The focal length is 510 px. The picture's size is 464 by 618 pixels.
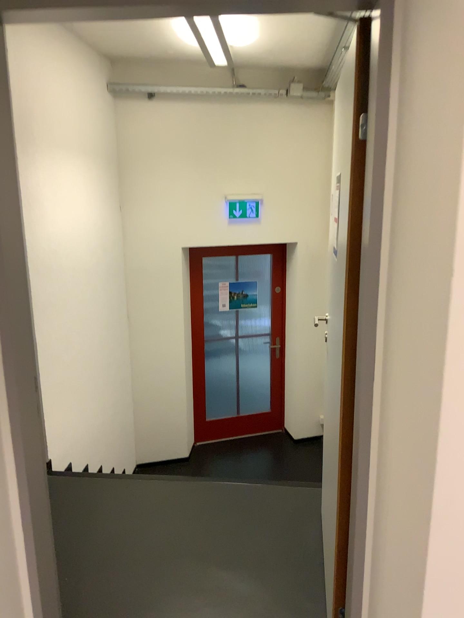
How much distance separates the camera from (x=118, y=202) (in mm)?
4316

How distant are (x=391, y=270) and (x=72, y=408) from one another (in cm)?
264

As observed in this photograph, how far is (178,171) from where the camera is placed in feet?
14.6

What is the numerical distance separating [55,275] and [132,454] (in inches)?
93.4

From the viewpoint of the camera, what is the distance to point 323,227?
4.93m

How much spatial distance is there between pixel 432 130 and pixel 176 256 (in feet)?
12.6

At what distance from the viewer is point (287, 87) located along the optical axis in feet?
14.8

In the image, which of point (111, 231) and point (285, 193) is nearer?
point (111, 231)

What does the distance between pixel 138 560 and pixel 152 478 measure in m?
0.66

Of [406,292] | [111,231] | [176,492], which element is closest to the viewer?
[406,292]

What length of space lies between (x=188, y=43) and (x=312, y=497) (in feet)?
10.0

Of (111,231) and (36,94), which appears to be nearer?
(36,94)

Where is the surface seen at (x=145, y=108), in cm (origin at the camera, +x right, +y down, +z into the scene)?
(-71, -160, 425)

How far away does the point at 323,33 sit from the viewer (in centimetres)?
345

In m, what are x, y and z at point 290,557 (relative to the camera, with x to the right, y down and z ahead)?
(0.26, 1.12, 2.24)

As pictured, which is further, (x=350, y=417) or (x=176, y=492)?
(x=176, y=492)

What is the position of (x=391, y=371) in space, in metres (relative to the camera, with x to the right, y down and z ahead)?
(0.36, 0.16, 1.14)

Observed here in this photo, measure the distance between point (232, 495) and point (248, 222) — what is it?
2699 mm

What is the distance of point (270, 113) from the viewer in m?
4.57

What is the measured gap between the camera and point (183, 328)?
4781 mm

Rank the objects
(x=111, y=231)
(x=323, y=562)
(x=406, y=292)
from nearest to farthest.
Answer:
(x=406, y=292), (x=323, y=562), (x=111, y=231)

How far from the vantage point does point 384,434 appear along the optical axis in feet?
3.92

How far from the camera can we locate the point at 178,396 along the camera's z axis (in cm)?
489
